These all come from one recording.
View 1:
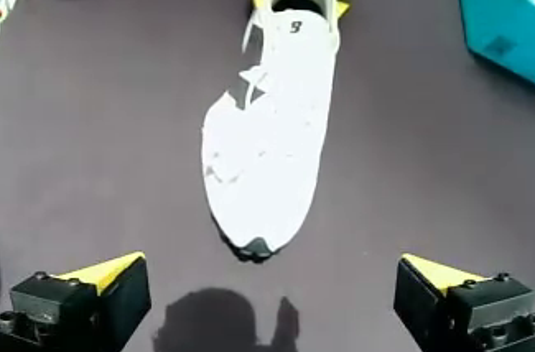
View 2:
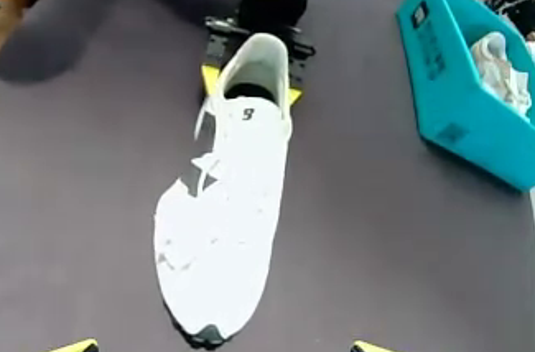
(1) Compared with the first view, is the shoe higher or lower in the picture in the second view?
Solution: lower
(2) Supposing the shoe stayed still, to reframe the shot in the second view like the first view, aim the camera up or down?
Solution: down
